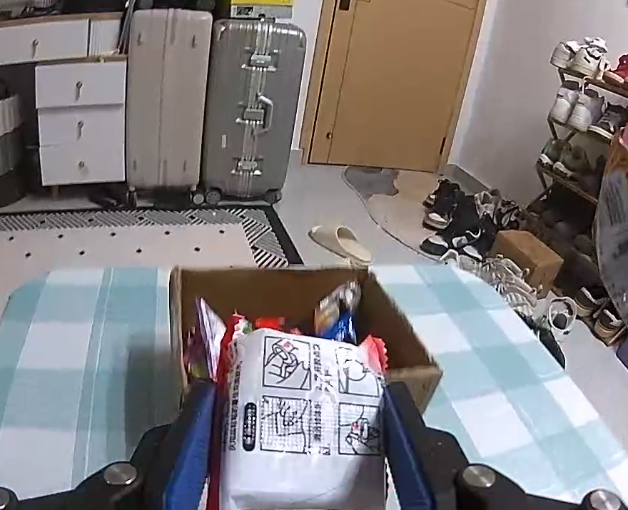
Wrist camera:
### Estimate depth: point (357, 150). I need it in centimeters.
234.9 cm

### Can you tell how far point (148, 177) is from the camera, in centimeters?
159.9 cm

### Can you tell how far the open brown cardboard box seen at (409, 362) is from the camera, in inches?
14.4 in

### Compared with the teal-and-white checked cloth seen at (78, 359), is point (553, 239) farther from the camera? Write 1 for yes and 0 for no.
1

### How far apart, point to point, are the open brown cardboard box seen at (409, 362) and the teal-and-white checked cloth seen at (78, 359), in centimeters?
32.4 cm

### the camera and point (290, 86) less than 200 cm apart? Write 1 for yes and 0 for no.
1

